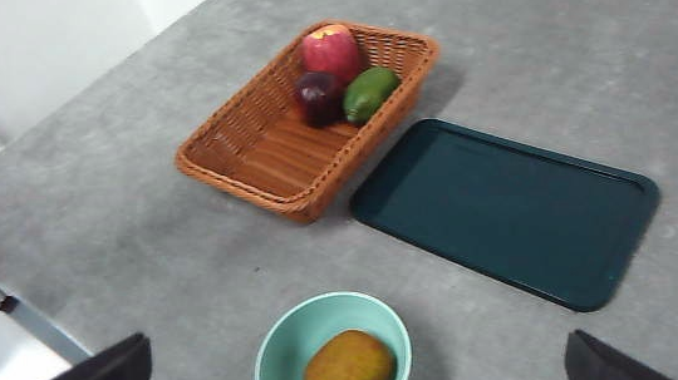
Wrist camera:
To grasp the green fruit near x=372, y=94, what opening width is needed? Tell me briefly.
Answer:
Probably around 1.7 in.
what length is the green fruit near x=372, y=94
Tell me briefly.
Answer:
I'd put the green fruit near x=372, y=94 at 2.8 in.
What is the true length of the dark teal rectangular tray, not its size in pixels? Tell me briefly.
Answer:
Maybe 10.6 in.
Can you tell me which is farther away, the dark purple fruit near x=319, y=94 or the dark teal rectangular tray? Tell me briefly.
Answer:
It would be the dark purple fruit.
Find the real distance, not the image one, between the green fruit near x=372, y=94 and the brown wicker basket near x=261, y=146. Tell me briefly.
Answer:
roughly 6.0 in
